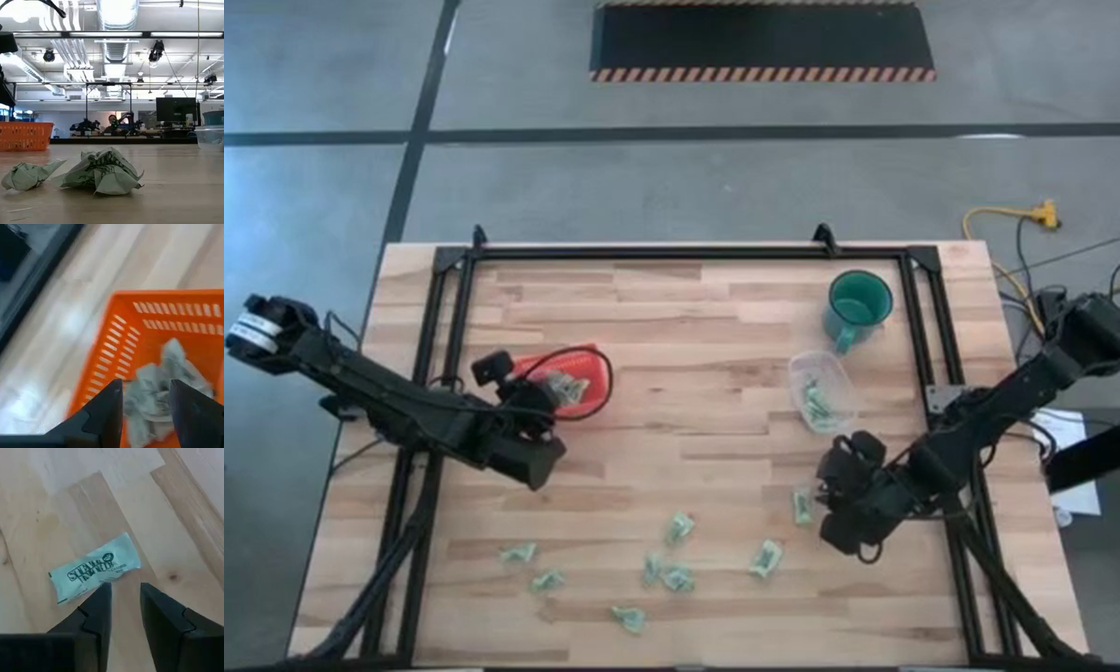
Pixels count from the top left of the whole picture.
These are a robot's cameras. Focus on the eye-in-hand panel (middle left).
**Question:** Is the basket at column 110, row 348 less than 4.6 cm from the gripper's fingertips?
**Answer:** No.

